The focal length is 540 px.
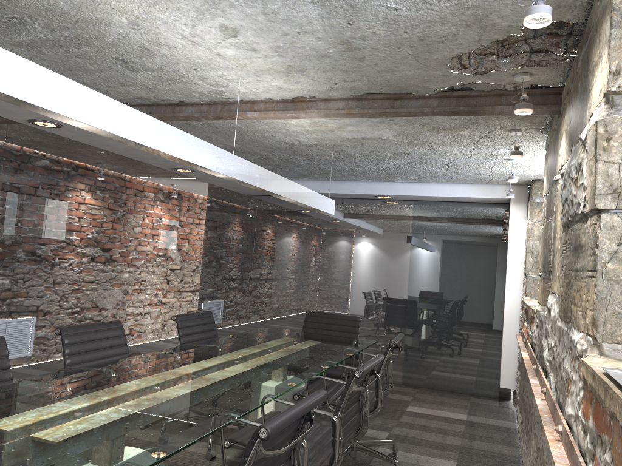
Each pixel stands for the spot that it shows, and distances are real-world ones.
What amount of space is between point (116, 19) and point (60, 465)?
1632 millimetres

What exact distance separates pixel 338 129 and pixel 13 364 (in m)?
3.09

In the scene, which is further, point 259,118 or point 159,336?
point 159,336

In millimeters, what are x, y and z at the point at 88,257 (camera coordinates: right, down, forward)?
(-2023, 224, 4895)

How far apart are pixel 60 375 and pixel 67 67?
155 centimetres

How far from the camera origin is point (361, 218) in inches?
241

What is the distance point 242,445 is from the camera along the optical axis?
229 centimetres

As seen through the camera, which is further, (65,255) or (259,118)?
(65,255)

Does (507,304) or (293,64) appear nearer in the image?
(293,64)

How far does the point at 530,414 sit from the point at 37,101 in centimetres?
313

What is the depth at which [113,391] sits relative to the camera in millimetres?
2036

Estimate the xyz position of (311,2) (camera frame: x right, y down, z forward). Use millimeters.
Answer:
(1, -799, 1863)

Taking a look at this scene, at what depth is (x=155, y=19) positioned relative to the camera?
2101 millimetres

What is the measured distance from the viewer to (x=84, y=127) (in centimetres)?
172

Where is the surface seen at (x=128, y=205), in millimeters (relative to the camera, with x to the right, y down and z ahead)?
(-1823, -270, 5381)

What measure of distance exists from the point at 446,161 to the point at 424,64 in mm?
2138

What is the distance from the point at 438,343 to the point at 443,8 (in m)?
4.44

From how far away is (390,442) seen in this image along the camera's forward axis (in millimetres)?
3467

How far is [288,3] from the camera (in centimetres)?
188

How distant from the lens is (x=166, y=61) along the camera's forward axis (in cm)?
256

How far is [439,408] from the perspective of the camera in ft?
16.2

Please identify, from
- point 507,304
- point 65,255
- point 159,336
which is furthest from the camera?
point 159,336

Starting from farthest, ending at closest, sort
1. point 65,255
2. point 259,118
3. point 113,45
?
point 65,255 > point 259,118 > point 113,45
